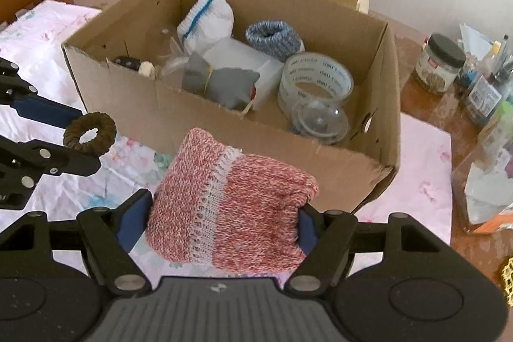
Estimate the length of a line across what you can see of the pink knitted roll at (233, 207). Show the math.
Actual span: about 5.2 cm
Edge pixels: (220, 269), (245, 153)
Span in pixels = sqrt((245 - 220)^2 + (269 - 153)^2) = 119 px
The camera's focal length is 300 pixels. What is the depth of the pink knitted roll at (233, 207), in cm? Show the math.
Depth = focal length * actual span / span in pixels = 300 * 5.2 / 119 = 13.1 cm
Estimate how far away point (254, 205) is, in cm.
11.9
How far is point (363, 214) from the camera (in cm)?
25.8
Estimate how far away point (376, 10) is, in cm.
109.3
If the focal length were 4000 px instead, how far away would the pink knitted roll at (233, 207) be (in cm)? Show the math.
Depth = focal length * actual span / span in pixels = 4000 * 5.2 / 119 = 174.8 cm
